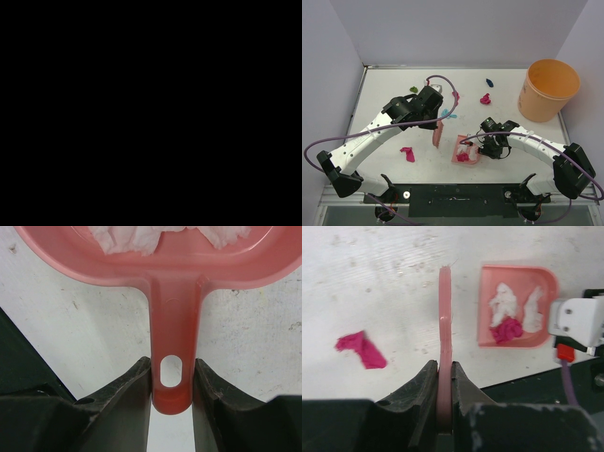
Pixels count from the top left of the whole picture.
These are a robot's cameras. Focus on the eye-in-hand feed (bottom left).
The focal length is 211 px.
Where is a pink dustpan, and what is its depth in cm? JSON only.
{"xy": [174, 275], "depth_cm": 10.0}
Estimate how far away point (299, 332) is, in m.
0.18
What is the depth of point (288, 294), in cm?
15.7
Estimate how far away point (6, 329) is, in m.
0.17
